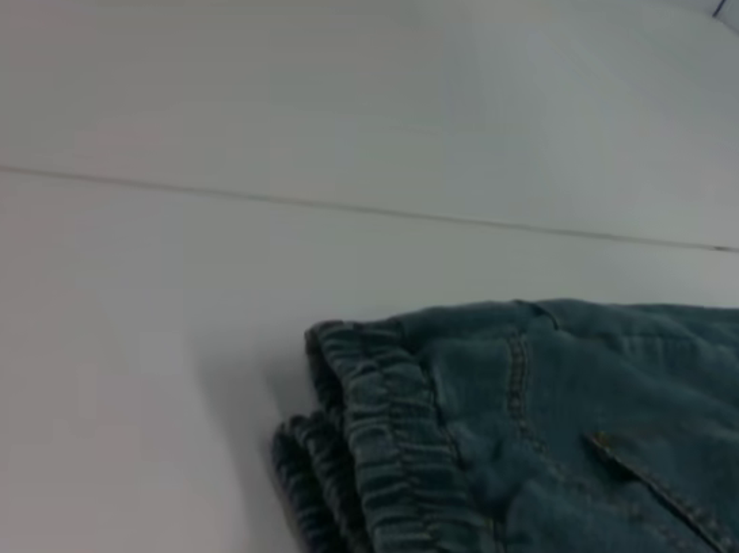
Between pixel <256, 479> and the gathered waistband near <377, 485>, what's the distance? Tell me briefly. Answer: Approximately 0.05 metres.
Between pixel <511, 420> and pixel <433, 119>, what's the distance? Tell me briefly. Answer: Approximately 0.31 metres.
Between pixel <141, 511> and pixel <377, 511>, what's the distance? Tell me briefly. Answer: Approximately 0.08 metres.
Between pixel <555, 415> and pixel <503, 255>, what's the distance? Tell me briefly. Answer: Approximately 0.15 metres.
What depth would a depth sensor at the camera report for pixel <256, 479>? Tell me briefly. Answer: Looks like 0.31 metres.
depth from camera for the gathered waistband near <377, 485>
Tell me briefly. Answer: It's roughly 0.28 metres from the lens.
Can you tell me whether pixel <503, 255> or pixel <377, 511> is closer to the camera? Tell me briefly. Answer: Pixel <377, 511> is nearer the lens.
